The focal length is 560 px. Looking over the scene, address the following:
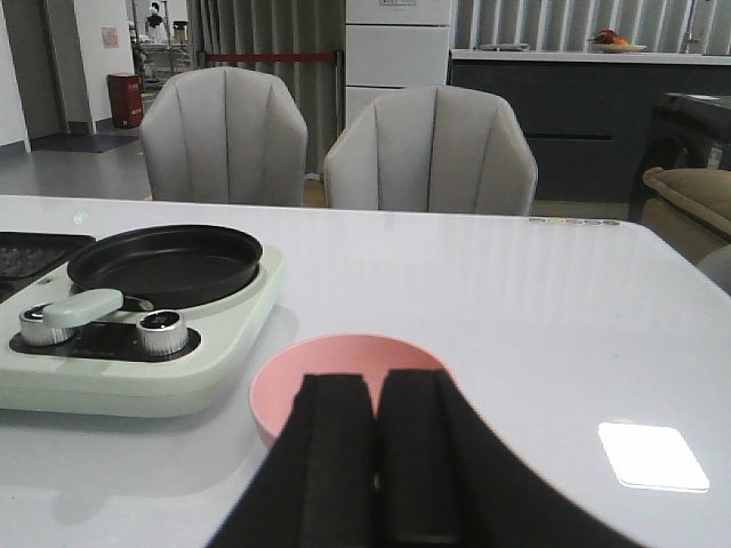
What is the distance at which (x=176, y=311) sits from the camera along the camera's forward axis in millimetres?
439

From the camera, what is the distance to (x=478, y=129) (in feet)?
4.190

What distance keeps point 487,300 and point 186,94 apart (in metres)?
1.385

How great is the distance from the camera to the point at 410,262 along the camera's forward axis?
0.714m

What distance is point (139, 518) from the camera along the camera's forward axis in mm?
331

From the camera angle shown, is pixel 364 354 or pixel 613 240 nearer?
pixel 364 354

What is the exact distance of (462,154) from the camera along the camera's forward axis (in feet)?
4.251

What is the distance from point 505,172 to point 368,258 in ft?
2.015

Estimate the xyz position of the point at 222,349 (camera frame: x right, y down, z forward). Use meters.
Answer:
(-0.098, 0.062, 0.392)

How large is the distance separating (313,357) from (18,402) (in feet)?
0.654

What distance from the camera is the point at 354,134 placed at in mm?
1287

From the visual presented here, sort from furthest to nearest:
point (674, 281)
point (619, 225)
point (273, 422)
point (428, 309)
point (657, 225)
point (657, 225) > point (619, 225) > point (674, 281) > point (428, 309) > point (273, 422)

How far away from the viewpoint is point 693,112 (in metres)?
1.771

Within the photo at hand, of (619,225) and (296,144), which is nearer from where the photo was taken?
(619,225)

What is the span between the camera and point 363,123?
129.8 centimetres

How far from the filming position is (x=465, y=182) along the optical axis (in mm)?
1299

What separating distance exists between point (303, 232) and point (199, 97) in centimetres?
109.4

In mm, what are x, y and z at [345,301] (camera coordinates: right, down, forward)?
(-18, 44, 602)

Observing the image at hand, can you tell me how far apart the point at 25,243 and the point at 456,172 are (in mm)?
930

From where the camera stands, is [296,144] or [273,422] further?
[296,144]

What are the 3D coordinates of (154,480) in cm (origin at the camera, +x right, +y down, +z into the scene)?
(-13.2, 13.9, 36.0)

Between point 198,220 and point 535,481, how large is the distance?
2.705 feet

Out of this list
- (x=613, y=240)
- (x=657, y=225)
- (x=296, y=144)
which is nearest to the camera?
(x=613, y=240)
